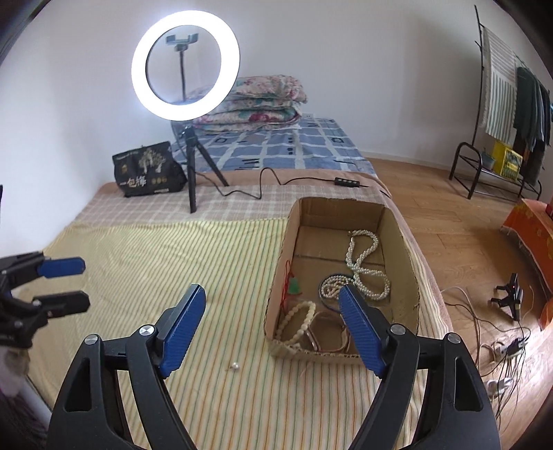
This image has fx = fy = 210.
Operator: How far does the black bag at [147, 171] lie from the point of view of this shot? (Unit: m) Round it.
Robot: Its depth is about 0.53 metres.
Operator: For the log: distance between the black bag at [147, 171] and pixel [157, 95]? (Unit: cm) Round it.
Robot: I'd say 24 centimetres.
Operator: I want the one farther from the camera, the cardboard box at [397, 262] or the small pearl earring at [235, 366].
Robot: I think the cardboard box.
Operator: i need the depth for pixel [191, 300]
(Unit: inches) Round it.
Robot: Around 4 inches.
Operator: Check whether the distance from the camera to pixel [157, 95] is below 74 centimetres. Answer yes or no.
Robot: yes
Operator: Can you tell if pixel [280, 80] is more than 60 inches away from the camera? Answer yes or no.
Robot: no
